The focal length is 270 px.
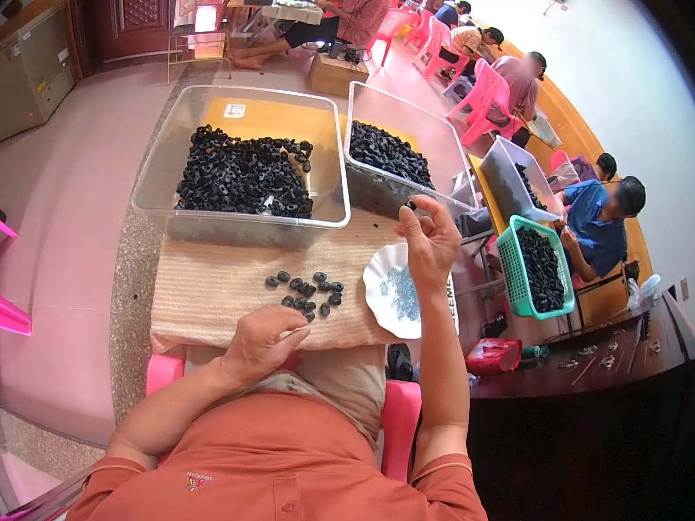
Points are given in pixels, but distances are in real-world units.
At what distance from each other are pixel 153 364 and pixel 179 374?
0.049 meters

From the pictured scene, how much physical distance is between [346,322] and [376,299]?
0.071 meters

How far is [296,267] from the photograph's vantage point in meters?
0.456

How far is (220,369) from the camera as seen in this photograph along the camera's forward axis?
0.303 meters

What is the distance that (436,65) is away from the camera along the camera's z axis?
89.88 inches

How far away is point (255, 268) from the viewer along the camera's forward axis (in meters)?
0.426

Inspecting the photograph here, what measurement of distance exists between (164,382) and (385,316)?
0.395 m

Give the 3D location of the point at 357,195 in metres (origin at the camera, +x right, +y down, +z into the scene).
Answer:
(0.023, -0.145, 0.591)

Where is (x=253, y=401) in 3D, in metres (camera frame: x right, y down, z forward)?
(-0.131, 0.207, 0.332)

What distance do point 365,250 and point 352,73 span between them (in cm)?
138.9

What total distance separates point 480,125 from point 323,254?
193.1 cm

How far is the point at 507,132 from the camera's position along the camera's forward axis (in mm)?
1594

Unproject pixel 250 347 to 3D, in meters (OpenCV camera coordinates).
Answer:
(-0.119, 0.108, 0.303)

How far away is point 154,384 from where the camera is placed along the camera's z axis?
29.9 cm

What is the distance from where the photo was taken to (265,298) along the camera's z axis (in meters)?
0.421

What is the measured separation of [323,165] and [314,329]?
327 mm

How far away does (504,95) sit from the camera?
1368 mm

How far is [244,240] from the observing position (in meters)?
0.410
